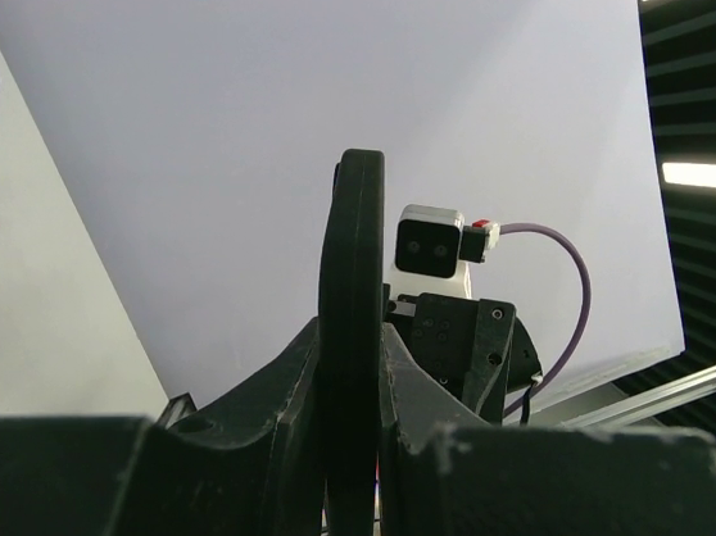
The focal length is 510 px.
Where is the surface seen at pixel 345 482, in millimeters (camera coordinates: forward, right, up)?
(103, -2, -44)

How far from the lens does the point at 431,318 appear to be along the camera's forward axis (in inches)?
12.40

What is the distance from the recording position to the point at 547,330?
3.015 feet

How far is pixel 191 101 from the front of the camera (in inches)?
29.09

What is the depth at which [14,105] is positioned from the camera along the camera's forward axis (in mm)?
649

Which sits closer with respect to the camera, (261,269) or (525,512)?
(525,512)

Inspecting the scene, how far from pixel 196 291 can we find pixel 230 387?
0.568 feet

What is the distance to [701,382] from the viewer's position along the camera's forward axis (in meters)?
0.855

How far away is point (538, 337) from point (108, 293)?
2.367 feet

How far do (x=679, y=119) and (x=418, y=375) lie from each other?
2801mm

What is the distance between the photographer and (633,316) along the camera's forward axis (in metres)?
0.935

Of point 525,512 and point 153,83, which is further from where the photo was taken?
point 153,83

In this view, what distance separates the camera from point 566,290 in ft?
2.979

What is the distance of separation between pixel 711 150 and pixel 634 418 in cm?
193.8

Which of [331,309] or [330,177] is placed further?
[330,177]

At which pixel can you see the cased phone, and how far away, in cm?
(354, 281), 9.3 cm

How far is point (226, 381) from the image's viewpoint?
0.839 m

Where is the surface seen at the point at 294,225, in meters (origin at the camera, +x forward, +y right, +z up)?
(0.798, -0.100, 0.067)
